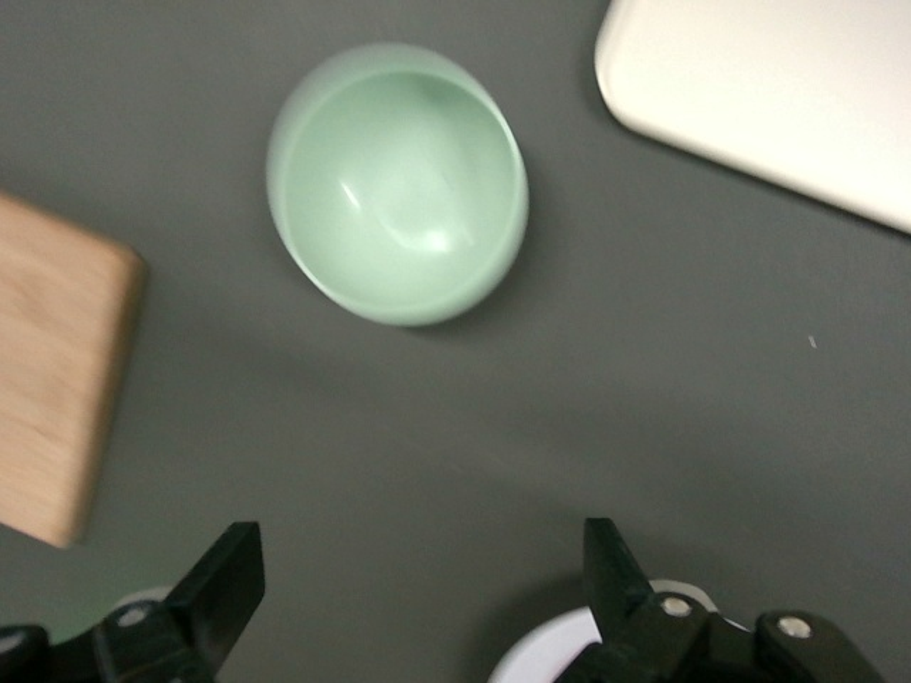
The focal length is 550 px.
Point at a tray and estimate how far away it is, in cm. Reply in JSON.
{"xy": [769, 78], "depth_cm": 30.0}
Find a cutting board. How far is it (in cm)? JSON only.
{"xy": [57, 386], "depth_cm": 38.7}
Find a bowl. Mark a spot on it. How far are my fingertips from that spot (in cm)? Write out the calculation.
Where the fingertips would meet: pixel (425, 556), depth: about 16.4 cm
Bowl: pixel (396, 179), depth: about 33.7 cm
Forward = object depth - fingertip depth = 33.7 - 16.4 = 17.3 cm
Right of the fingertips: about -2.8 cm
Down from the fingertips: about -16.5 cm
Straight-line distance = sqrt(forward^2 + right^2 + down^2) = sqrt(17.3^2 + (-2.8)^2 + (-16.5)^2) = 24.1 cm
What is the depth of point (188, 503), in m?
0.411
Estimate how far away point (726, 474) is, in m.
0.359
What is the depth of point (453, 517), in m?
0.388
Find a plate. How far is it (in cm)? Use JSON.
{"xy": [548, 659], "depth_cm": 37.2}
